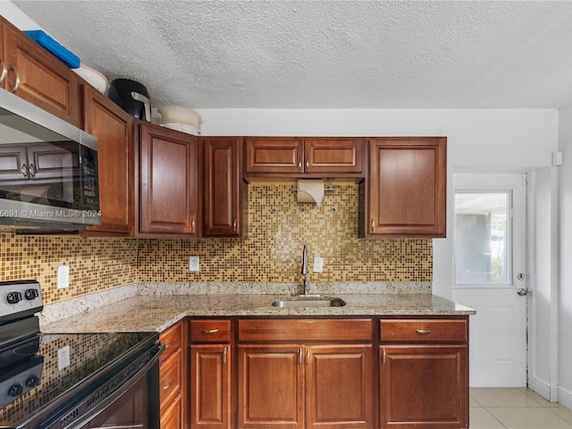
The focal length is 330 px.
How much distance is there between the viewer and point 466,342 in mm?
2093

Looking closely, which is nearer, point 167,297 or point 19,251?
point 19,251

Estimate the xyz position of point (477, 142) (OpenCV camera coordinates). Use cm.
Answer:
(161, -61, 273)

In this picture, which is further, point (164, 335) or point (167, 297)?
point (167, 297)

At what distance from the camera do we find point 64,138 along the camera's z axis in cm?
134

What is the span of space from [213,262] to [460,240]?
2.24m

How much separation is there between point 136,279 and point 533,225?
3.47m

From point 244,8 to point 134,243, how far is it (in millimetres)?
1950

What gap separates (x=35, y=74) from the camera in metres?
1.31

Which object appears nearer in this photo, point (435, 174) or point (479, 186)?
point (435, 174)

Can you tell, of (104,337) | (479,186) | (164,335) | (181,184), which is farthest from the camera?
(479,186)

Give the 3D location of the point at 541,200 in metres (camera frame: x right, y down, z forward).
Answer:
(2.23, -0.12, 2.82)

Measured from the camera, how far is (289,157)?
241 cm

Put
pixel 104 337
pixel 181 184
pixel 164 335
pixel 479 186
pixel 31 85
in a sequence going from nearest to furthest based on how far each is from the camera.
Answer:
1. pixel 31 85
2. pixel 104 337
3. pixel 164 335
4. pixel 181 184
5. pixel 479 186

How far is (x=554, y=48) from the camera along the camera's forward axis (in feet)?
6.02

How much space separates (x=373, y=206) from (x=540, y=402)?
2182 mm

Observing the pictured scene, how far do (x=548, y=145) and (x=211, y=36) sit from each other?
2.80 m

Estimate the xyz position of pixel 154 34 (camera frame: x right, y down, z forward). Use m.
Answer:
(-0.70, -0.96, 1.78)

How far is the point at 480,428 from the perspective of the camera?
2325mm

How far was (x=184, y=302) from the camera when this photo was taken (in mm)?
2371

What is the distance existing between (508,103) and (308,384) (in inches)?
103

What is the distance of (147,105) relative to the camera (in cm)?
223

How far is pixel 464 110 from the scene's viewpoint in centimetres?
272
